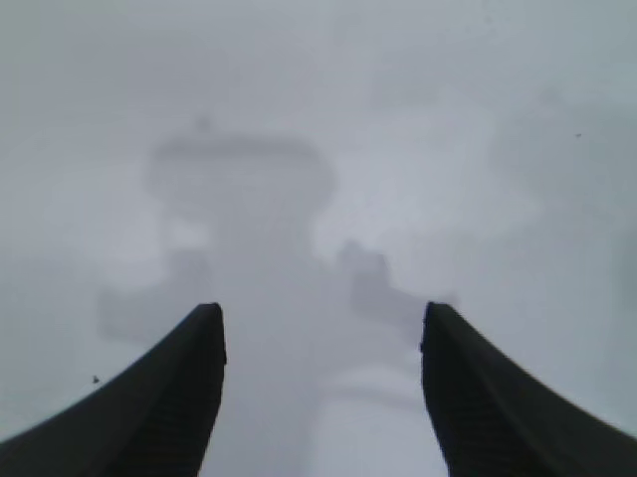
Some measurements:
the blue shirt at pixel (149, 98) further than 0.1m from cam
Not found.
